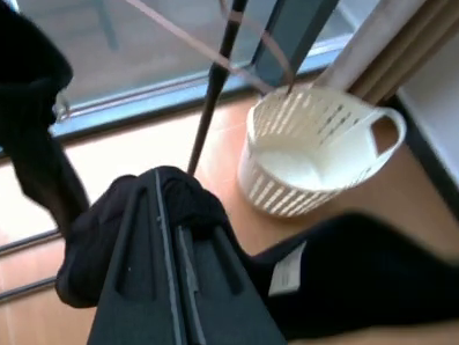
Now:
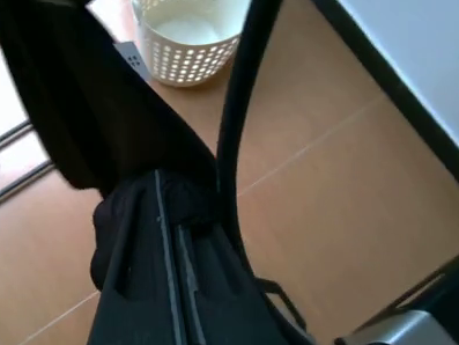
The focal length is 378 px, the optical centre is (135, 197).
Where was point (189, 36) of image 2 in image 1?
[289, 170]
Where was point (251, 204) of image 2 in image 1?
out of view
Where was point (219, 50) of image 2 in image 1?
[319, 195]
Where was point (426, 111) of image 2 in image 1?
out of view
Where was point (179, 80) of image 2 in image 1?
[273, 210]
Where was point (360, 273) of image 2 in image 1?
out of view
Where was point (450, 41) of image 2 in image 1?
out of view
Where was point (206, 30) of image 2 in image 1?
[308, 168]
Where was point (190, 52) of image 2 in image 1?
[292, 192]
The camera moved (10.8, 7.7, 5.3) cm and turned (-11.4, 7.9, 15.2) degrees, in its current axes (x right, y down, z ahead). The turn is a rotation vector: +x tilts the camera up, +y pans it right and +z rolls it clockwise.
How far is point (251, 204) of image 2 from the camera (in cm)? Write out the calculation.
Same point in image 1: out of view, so can't triangulate
Depth ~ 130.1 cm
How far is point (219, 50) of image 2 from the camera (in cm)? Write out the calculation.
Same point in image 1: (319, 195)
Lens distortion: small
With the camera's turn undone = (319, 195) rotated by (11.4, -7.9, -15.2) degrees = (247, 81)
Parallax in y = 81 - 50 = 31 px
Pixels from centre = 81 - 197 = -116 px
Depth = (focal length * move down - pixels from centre * move ahead) / parallax = (378 * 7.7 - (-116) * 5.3) / 31 = (2910.6 - (-614.8)) / 31 = 3525.4 / 31 = 113.7 cm
